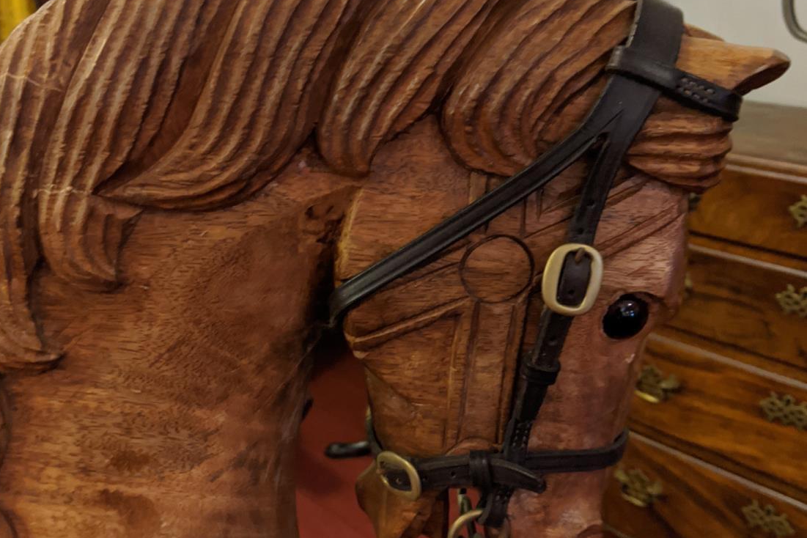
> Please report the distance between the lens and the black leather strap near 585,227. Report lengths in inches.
21.4in
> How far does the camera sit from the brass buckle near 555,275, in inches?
21.5in
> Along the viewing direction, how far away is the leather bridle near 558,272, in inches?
21.4in
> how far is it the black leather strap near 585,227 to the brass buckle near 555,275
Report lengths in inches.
0.9in
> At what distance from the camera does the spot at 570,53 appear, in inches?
20.6in
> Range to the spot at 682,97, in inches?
20.9in
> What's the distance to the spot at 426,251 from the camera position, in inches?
21.3in
